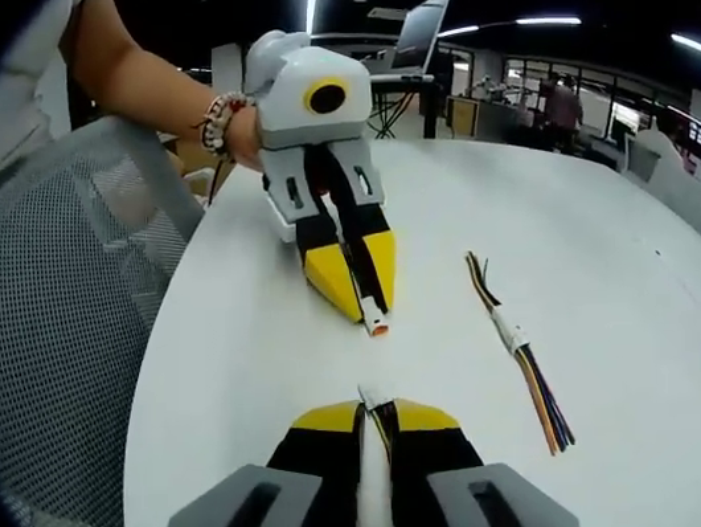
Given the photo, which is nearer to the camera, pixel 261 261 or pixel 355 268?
pixel 355 268

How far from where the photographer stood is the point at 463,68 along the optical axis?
4.54 metres

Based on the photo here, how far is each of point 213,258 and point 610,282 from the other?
1.218 ft

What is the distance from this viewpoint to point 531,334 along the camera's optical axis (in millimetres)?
148

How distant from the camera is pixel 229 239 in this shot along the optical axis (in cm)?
25.4

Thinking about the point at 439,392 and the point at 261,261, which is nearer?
the point at 439,392

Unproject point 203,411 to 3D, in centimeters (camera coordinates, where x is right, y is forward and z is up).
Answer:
(-7.9, 11.8, -7.6)

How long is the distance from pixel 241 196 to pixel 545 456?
39.1cm

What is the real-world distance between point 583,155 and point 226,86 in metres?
7.20

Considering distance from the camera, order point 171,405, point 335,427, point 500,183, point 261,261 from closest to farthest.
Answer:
point 335,427 < point 171,405 < point 261,261 < point 500,183

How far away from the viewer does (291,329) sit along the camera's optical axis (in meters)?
0.16

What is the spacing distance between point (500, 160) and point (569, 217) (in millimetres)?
241

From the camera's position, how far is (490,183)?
362 millimetres

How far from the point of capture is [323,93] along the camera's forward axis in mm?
148

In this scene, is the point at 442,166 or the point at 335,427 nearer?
the point at 335,427

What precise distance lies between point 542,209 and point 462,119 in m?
5.05

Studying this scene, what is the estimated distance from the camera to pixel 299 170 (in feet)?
0.61

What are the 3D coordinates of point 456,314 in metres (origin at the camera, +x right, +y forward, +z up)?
(0.067, 0.166, -0.032)

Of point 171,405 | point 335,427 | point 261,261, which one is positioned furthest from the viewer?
point 261,261

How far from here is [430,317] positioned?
0.544ft

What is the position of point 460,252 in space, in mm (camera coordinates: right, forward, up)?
(92, 221, 10)

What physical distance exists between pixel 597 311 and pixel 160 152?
468mm

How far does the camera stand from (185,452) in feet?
0.32
